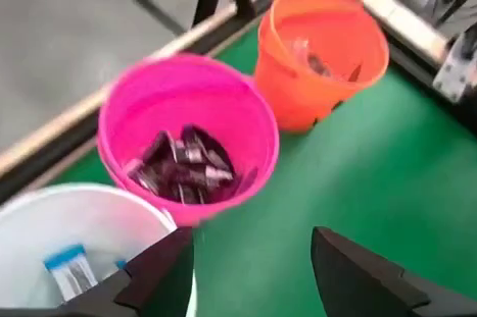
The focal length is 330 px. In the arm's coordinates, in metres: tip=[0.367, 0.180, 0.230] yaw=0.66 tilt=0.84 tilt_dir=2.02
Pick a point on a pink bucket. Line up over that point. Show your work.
Pink bucket: at (178, 91)
Going straight down, the gripper lands at: (180, 313)
Error right in the image ≈ -0.024 m
Error up in the image ≈ 0.196 m
Image right, in the arm's axes = (cos(yaw), sin(yaw)) = (cos(0.66), sin(0.66)) = (0.790, 0.613)
Image up, in the arm's axes = (-sin(yaw), cos(yaw)) = (-0.613, 0.790)
Move = error right × image right + error up × image up = -0.024 × (0.790, 0.613) + 0.196 × (-0.613, 0.790) = (-0.139, 0.140) m
Goal = tip + move = (0.367, 0.180) + (-0.139, 0.140) = (0.228, 0.320) m
Length of the move = √((-0.139)² + 0.140²) = 0.197 m
Lined up before moving (within 0.02 m)? 0.197 ≥ 0.02, so no
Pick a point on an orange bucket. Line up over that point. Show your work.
Orange bucket: at (332, 23)
Going straight down, the gripper lands at: (180, 313)
Error right in the image ≈ 0.163 m
Error up in the image ≈ 0.345 m
Image right, in the arm's axes = (cos(yaw), sin(yaw)) = (cos(0.66), sin(0.66)) = (0.790, 0.613)
Image up, in the arm's axes = (-sin(yaw), cos(yaw)) = (-0.613, 0.790)
Move = error right × image right + error up × image up = 0.163 × (0.790, 0.613) + 0.345 × (-0.613, 0.790) = (-0.083, 0.372) m
Goal = tip + move = (0.367, 0.180) + (-0.083, 0.372) = (0.284, 0.552) m
Length of the move = √((-0.083)² + 0.372²) = 0.381 m
Lined up before moving (within 0.02 m)? 0.381 ≥ 0.02, so no
